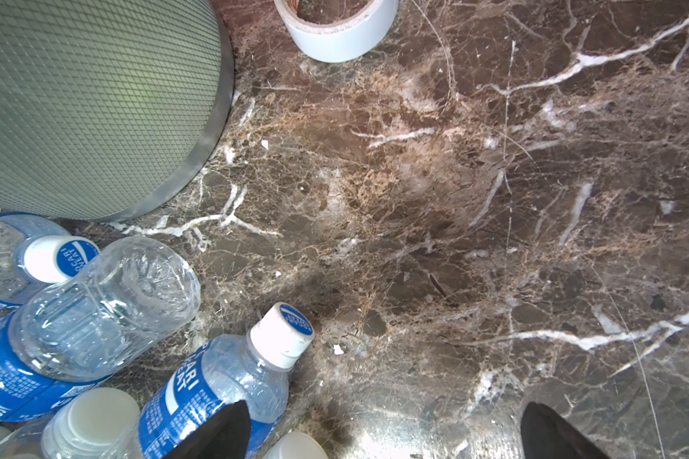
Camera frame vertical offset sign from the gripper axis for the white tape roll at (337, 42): up
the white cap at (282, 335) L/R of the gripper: left
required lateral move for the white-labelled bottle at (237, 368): left
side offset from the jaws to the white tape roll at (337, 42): left by 30 millimetres
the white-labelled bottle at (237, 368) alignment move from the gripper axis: left by 76 millimetres and down by 28 millimetres
